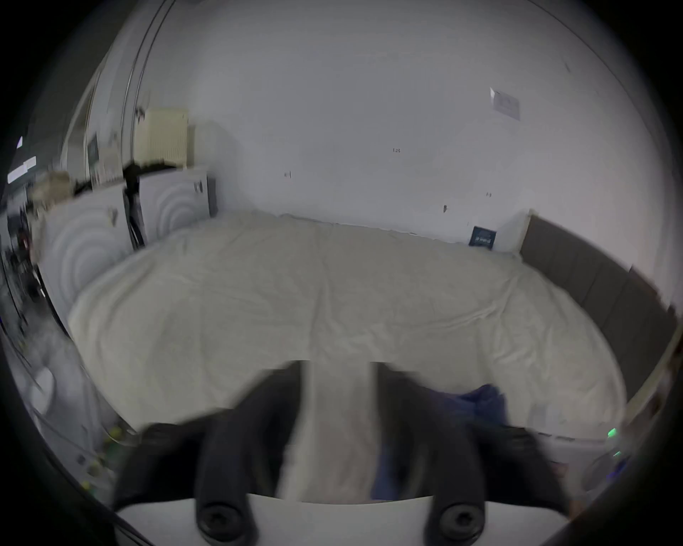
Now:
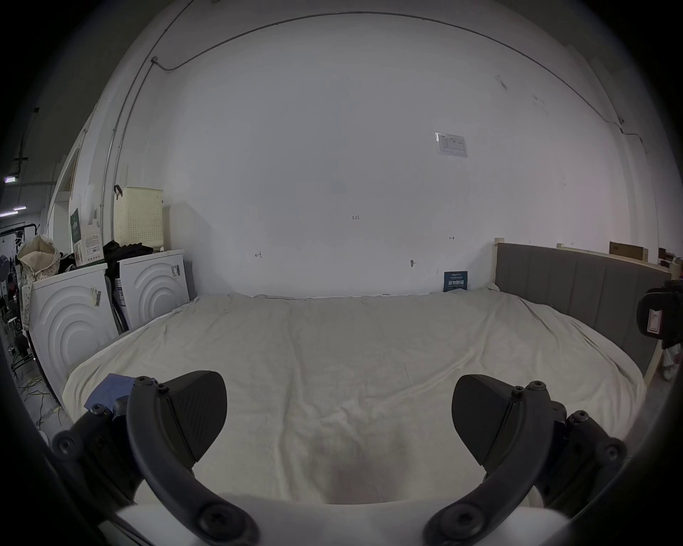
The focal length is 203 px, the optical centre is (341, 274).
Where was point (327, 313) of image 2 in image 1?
[355, 239]
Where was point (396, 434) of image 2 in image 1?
[421, 365]
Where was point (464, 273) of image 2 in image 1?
[493, 233]
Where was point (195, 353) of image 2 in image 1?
[217, 264]
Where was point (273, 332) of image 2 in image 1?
[299, 249]
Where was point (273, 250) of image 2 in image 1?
[304, 170]
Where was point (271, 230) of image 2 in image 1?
[305, 151]
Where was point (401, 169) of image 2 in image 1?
[451, 114]
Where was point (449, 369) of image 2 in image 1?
[472, 316]
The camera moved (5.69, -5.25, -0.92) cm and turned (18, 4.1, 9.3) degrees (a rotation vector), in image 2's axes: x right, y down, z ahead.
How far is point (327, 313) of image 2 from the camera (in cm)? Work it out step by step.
Same point in image 1: (355, 239)
Lens distortion: small
With the camera's turn undone = (355, 239) rotated by (-18, -4.1, -9.3) degrees = (340, 302)
Disparity in x = 340 - 327 = 13 px
Pixels from centre = 340 - 341 = -1 px
Depth = (focal length * move right - pixels from centre * move ahead) / disparity = (203 * 5.69 - (-1) * (-0.92)) / 13 = (1155.07 - 0.92) / 13 = 1154.15 / 13 = 88.8 cm
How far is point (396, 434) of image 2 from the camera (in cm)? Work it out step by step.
Same point in image 1: (421, 365)
Lens distortion: too large to triangulate
Depth ≈ 28.4 cm
